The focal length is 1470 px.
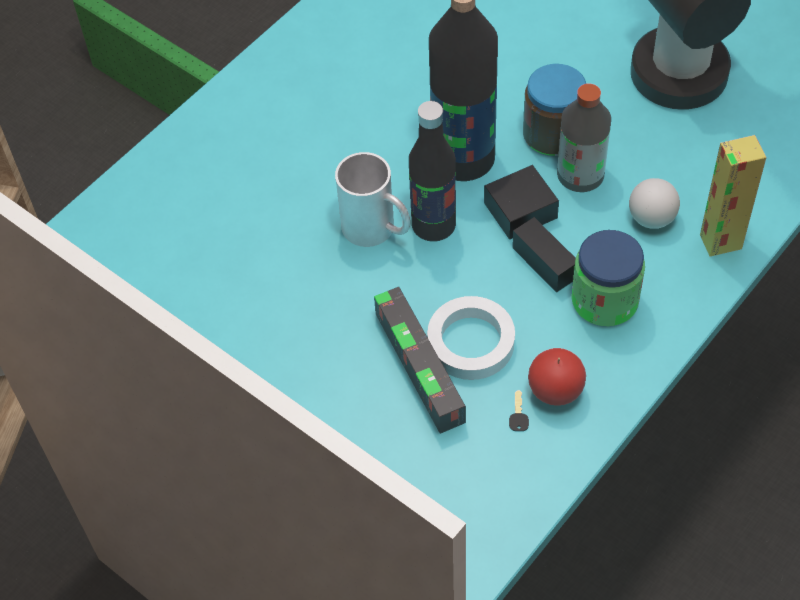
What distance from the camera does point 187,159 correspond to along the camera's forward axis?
2.066 metres

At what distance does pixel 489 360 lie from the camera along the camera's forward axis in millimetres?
1837

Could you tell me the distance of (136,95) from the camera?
3313 mm

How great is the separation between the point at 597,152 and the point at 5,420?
1424 mm

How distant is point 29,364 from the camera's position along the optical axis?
1.998 meters

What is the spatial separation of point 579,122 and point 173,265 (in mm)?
569

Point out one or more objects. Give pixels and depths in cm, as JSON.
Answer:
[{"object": "ball", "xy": [654, 203], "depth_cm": 191.8}, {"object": "box", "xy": [732, 195], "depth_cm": 183.5}]

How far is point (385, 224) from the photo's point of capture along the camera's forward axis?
6.389ft

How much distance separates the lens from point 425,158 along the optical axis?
184.2 centimetres

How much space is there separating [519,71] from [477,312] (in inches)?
16.97

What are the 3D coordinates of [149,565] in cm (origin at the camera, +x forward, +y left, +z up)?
(241.6, 41.1, -43.6)

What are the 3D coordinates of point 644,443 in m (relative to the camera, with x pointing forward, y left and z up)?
(2.778, -0.461, -0.271)

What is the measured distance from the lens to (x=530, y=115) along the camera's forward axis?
199.6 centimetres

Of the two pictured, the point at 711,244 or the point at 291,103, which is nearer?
the point at 711,244

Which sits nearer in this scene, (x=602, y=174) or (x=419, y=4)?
(x=602, y=174)

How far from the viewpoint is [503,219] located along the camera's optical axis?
195.5 cm

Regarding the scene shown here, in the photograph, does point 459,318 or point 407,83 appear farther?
point 407,83

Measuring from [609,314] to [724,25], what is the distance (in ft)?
1.437
